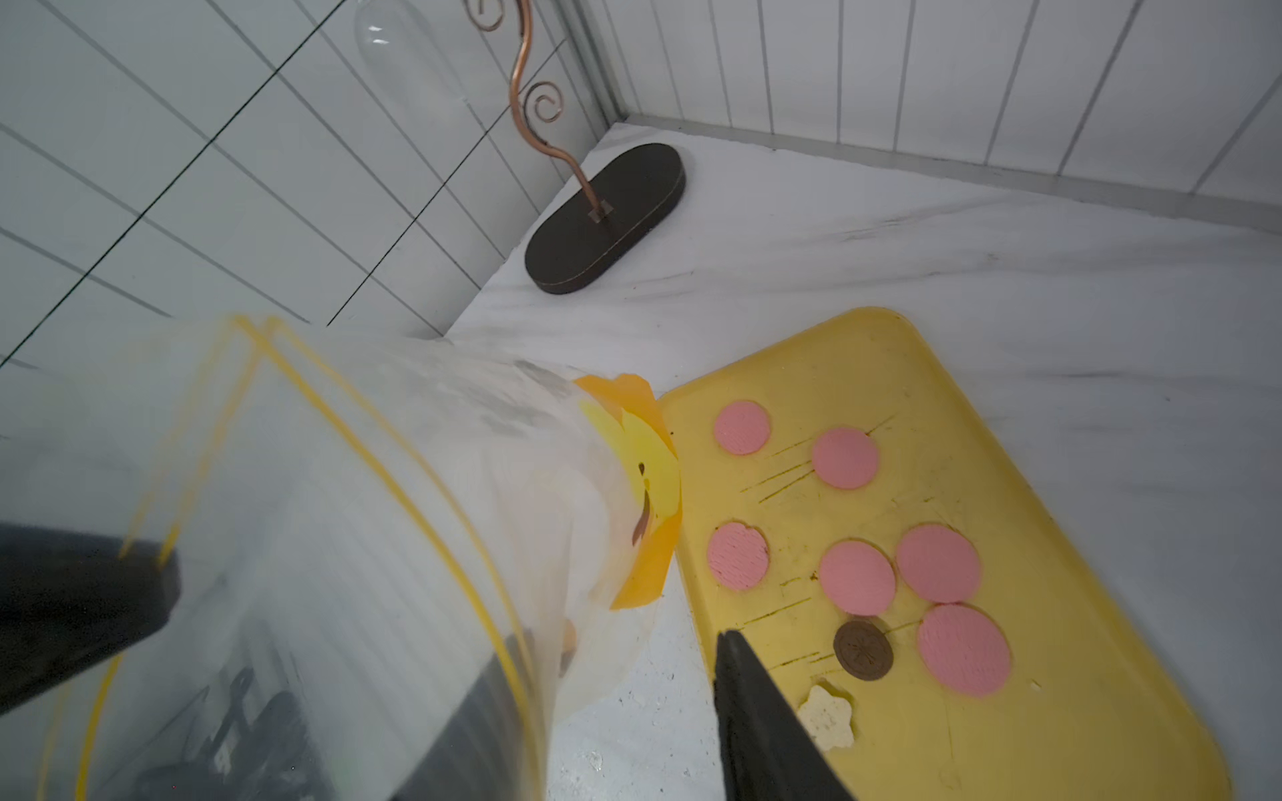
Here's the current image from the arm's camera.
Q1. What would you say the width of the dark brown round is? Answer in mm. Return JSON.
A1. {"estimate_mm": 31}

Q2. Could you work out the distance between the dark brown round near (x=863, y=650) and the cookies near (x=857, y=575)? Answer in mm. Return JSON.
A2. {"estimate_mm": 40}

